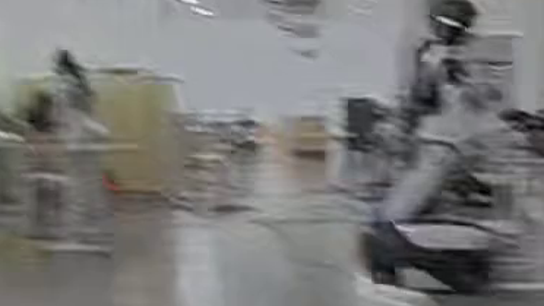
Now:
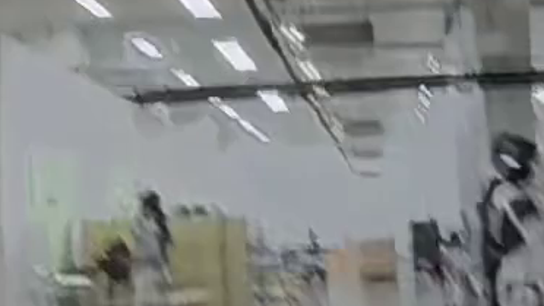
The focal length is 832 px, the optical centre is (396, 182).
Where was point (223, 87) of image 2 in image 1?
out of view
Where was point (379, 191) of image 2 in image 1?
[315, 69]
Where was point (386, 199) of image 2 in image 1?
[322, 78]
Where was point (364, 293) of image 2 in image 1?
[293, 167]
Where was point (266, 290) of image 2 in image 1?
[195, 157]
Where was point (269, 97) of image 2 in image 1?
out of view
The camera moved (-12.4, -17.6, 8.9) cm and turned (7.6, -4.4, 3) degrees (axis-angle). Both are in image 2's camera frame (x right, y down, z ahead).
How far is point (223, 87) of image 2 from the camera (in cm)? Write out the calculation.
Match in image 1: out of view, so can't triangulate
Depth by eye ≈ 771.5 cm
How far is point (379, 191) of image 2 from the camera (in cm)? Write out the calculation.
Match in image 1: (315, 69)
Lens distortion: small
Corrected for the turn = (315, 69) rotated by (-7.6, 4.4, -3) degrees = (377, 183)
Shift in y = 183 − 191 = -8 px, too small to triangulate
Depth by eye ≈ 779.3 cm
